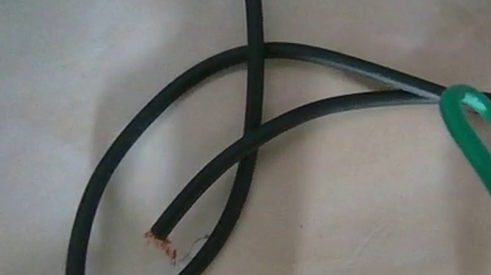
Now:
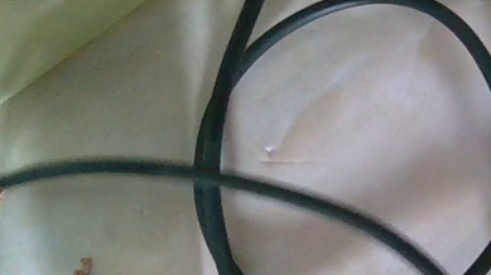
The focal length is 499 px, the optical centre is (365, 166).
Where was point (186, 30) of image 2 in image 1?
out of view
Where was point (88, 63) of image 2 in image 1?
out of view
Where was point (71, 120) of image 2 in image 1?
out of view
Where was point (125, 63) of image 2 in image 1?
out of view
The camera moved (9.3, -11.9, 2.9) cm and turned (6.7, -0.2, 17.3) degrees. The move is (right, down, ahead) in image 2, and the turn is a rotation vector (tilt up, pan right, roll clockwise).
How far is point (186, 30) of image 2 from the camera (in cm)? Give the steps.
Same point in image 1: out of view, so can't triangulate
Estimated depth ≈ 10.8 cm
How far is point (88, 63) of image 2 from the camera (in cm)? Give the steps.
Same point in image 1: out of view, so can't triangulate
Estimated depth ≈ 10.6 cm
